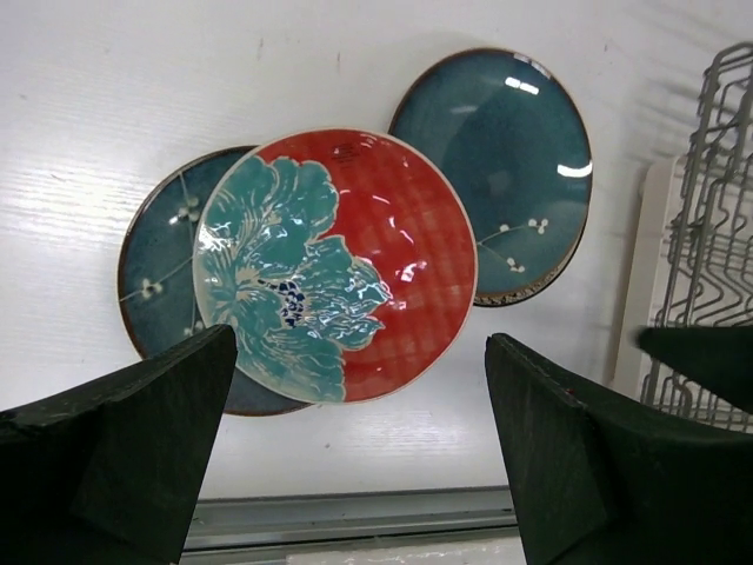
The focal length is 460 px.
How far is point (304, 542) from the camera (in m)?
0.42
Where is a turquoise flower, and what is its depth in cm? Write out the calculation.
Pixel: (299, 299)
Endpoints: (228, 174), (344, 397)
Apparent size = √((344 − 228)² + (397 − 174)²) = 251 px
Physical size ≈ 19.3 cm
Distance = focal length × physical size / apparent size = 460 × 19.3 / 251 = 35.4 cm
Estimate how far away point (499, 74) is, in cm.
40.3
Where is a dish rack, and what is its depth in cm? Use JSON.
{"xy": [691, 276], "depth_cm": 47.7}
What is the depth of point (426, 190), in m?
0.35
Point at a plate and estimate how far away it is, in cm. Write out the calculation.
Pixel: (335, 247)
Endpoints: (194, 280), (475, 252)
Apparent size = √((475 − 194)² + (280 − 252)²) = 282 px
Physical size ≈ 21.3 cm
Distance = focal length × physical size / apparent size = 460 × 21.3 / 282 = 34.7 cm
